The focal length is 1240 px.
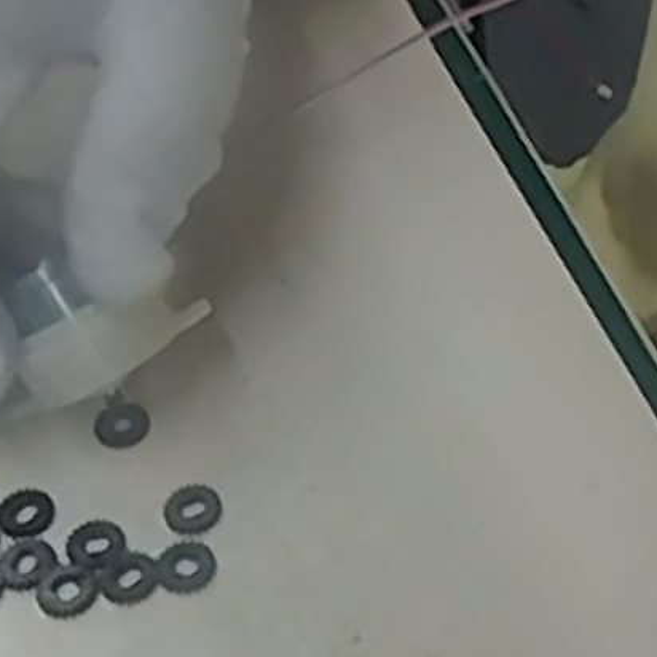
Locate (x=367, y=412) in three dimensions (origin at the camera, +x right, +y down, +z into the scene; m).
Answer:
(0.008, 0.017, 0.251)

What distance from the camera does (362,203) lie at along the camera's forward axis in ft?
0.951

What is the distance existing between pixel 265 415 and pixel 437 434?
3.5cm

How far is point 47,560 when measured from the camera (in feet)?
0.758

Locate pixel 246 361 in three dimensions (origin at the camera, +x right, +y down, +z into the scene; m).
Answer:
(-0.017, 0.007, 0.261)

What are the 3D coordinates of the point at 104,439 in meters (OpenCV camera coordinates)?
(-0.045, 0.022, 0.252)

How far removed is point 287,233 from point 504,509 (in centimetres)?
8.8

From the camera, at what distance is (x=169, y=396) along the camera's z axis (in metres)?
0.257

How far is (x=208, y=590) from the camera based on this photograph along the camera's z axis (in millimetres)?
225

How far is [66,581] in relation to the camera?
8.96 inches

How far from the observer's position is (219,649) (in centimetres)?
21.7

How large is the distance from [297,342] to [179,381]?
0.026 m

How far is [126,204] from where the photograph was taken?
23.0 cm

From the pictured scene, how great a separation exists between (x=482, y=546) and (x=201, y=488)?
0.181ft

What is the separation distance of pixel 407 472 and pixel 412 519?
1.1cm

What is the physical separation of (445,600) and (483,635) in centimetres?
1.0

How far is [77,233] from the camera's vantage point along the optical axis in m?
0.230

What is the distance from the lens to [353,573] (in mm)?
224
